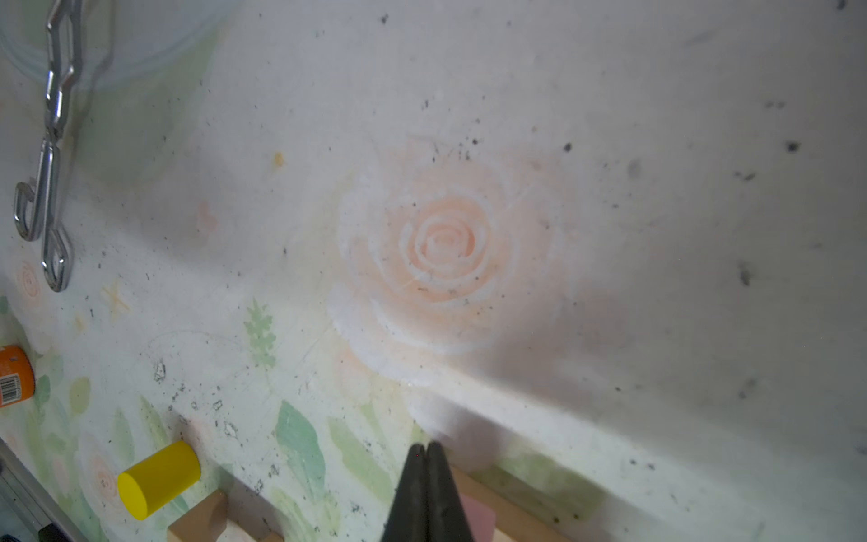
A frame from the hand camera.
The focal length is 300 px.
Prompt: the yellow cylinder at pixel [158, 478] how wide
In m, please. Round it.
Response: 0.03 m wide.

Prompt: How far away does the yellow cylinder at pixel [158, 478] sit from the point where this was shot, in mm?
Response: Roughly 184 mm from the viewpoint.

